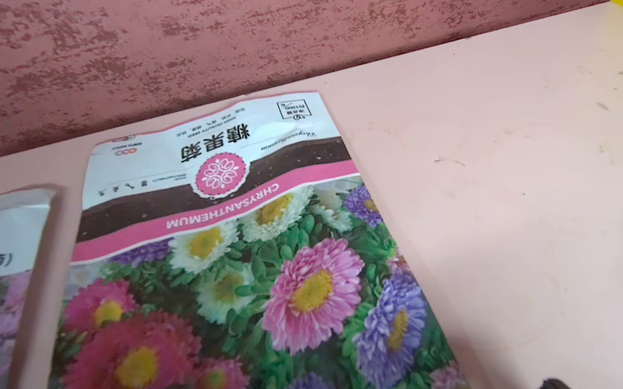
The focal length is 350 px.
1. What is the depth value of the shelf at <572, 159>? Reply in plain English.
The camera sees the shelf at <572, 159> at a depth of 14.4 cm.
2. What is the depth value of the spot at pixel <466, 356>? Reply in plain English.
The camera sees the spot at pixel <466, 356> at a depth of 10.0 cm.
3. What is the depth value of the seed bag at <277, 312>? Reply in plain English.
The camera sees the seed bag at <277, 312> at a depth of 11.6 cm.
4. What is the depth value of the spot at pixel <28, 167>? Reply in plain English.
The camera sees the spot at pixel <28, 167> at a depth of 18.2 cm.
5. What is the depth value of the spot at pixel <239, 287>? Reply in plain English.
The camera sees the spot at pixel <239, 287> at a depth of 12.4 cm.
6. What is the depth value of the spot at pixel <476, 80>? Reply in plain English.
The camera sees the spot at pixel <476, 80> at a depth of 19.0 cm.
